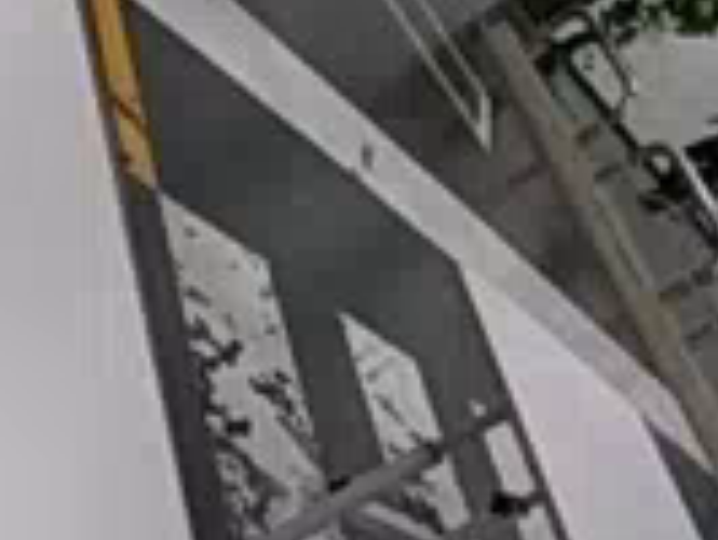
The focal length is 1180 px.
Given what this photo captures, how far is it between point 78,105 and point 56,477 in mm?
341

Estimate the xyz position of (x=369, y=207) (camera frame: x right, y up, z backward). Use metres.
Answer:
(0.027, 0.202, -3.934)

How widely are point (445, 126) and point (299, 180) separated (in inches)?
88.34

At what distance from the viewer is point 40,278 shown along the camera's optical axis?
2.202 feet

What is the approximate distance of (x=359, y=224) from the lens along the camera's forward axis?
372.5 centimetres

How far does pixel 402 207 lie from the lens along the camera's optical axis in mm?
4257

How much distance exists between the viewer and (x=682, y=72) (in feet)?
26.77

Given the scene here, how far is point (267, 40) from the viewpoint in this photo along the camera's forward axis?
3978 mm

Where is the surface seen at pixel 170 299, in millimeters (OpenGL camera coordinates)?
(-397, -64, -2424)

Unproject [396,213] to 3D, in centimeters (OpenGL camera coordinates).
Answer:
(12.2, 19.3, -412.4)

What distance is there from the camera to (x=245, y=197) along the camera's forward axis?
10.053ft

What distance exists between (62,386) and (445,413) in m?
2.85

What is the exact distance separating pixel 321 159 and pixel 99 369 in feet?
10.24

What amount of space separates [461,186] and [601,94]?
10.526 feet

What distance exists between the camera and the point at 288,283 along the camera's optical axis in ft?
9.86

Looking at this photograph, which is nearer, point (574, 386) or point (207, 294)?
point (574, 386)

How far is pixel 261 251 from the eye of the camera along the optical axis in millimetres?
2956

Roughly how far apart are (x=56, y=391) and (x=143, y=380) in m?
0.08

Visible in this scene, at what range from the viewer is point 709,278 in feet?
24.55
